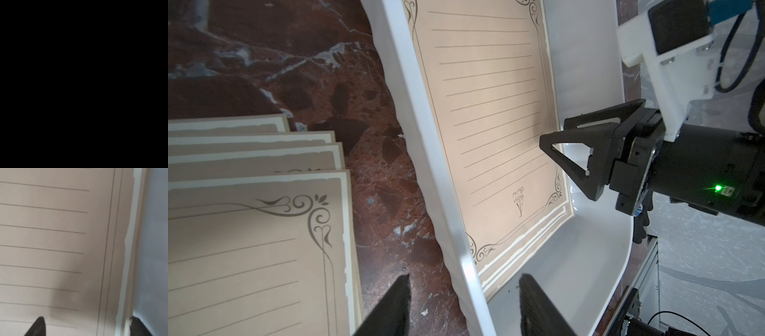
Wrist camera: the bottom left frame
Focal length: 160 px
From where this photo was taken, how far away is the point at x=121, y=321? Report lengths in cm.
about 10.5 centimetres
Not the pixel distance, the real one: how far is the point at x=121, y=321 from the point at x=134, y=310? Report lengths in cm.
about 1.1 centimetres
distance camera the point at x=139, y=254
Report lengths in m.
about 0.094 metres
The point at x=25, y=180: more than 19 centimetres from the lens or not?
nope
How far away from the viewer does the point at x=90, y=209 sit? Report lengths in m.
about 0.090 metres
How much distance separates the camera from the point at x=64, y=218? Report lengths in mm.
about 92 millimetres
